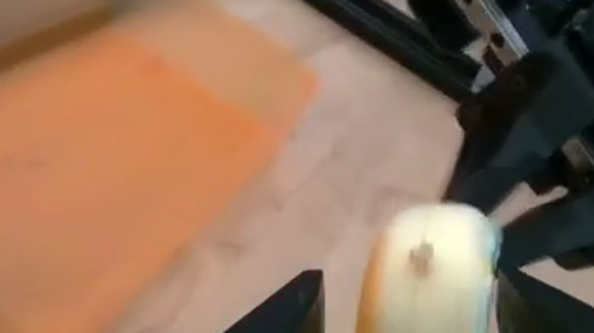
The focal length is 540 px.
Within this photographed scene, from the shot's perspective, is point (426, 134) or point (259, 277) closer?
point (259, 277)

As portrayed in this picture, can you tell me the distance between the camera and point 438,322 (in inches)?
3.98

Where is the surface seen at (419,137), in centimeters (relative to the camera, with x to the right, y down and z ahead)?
(11.6, -2.7, 49.2)

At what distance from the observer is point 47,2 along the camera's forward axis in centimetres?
38.0

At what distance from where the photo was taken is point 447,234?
0.11 m

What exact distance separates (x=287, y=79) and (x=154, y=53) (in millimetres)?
115

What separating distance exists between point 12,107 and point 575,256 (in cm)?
33.9

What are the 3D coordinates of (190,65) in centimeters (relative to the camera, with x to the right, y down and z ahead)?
(-8.1, -7.8, 43.3)

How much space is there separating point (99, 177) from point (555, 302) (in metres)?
0.31

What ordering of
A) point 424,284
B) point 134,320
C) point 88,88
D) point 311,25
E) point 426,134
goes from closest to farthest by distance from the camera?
1. point 424,284
2. point 134,320
3. point 88,88
4. point 426,134
5. point 311,25

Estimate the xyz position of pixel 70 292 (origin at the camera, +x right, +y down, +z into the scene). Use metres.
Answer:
(-0.118, 0.067, 0.292)

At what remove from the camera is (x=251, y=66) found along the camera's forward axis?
1.348 feet

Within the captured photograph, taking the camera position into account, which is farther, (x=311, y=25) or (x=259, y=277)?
(x=311, y=25)

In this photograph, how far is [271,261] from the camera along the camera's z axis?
346 millimetres

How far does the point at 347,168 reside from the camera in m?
0.43

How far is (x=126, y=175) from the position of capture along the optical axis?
0.35 m

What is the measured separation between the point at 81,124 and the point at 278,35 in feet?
0.72

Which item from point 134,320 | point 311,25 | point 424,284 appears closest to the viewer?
point 424,284

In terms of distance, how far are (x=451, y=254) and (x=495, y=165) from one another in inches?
2.36

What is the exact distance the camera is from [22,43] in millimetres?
380

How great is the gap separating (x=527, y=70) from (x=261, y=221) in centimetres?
23.3

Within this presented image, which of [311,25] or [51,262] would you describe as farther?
[311,25]

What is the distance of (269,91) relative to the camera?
1.357 feet
